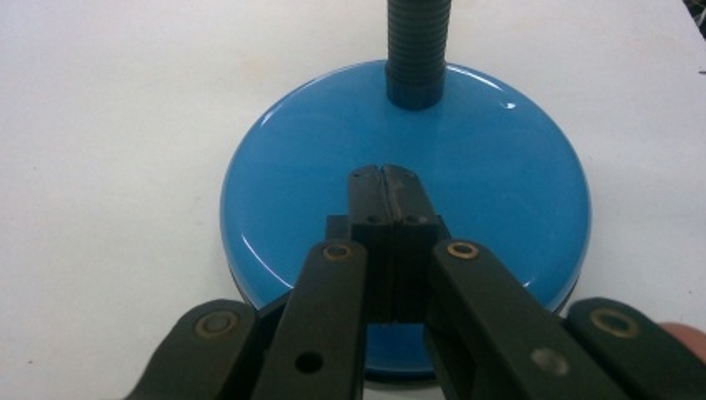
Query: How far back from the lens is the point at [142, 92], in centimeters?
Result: Approx. 21.4 cm.
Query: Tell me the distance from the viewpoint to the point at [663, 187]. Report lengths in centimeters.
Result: Approx. 14.9 cm.
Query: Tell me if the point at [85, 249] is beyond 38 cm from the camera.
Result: No.
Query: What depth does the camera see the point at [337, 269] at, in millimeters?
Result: Approx. 69 mm.
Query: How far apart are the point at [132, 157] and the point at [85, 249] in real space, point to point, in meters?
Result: Approx. 0.052 m.
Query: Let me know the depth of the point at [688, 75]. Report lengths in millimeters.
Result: Approx. 185 mm.
